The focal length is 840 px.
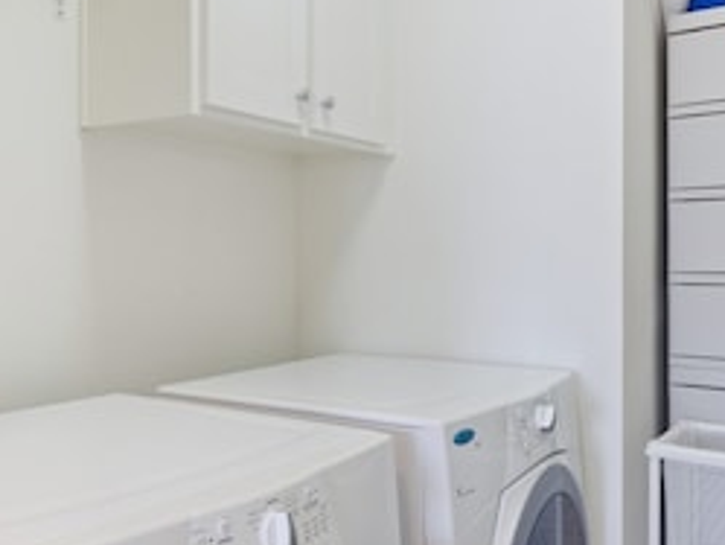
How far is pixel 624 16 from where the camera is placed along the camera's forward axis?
6.75 feet

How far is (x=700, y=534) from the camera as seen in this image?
1946 mm

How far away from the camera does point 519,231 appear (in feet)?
7.22

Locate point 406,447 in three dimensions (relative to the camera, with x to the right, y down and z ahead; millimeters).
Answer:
(70, 296, 1438)

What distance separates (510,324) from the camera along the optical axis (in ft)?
7.25

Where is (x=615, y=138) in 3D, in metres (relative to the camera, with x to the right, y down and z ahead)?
(0.61, -0.33, 2.06)

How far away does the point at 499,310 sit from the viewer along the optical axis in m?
2.23

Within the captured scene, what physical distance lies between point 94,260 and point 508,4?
1.25m

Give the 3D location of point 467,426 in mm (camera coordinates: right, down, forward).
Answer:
(180, 270, 1490)

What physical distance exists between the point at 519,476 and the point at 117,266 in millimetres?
1003

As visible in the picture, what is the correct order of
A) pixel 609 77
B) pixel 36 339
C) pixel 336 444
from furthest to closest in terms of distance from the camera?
1. pixel 609 77
2. pixel 36 339
3. pixel 336 444

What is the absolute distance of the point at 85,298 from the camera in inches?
72.5

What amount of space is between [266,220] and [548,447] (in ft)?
3.47

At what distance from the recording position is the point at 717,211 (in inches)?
86.4

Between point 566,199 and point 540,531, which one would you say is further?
point 566,199

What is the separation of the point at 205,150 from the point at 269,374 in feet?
2.06

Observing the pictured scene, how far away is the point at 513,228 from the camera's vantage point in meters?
2.21

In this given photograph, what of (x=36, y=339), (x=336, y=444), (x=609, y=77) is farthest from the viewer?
(x=609, y=77)

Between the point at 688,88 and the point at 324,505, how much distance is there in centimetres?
163

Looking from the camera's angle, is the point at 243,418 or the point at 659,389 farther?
the point at 659,389

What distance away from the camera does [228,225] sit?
229 centimetres

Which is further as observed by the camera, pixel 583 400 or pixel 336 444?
pixel 583 400

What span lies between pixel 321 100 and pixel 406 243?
510mm
